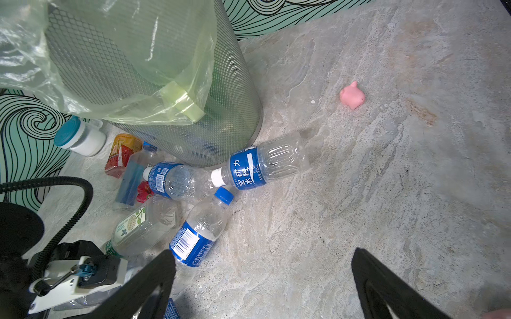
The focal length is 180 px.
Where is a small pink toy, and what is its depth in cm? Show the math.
Location: (352, 96)
Opposite edges: (345, 86), (358, 106)
Size in the image = sqrt((358 - 345)**2 + (106 - 86)**2) = 24 px
Actual size ~ 3.9 cm
Depth = focal length * actual size / size in the image = 180 * 3.9 / 24 = 29.2 cm
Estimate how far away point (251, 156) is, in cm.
27.5
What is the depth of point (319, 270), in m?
0.241
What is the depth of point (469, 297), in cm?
18.7
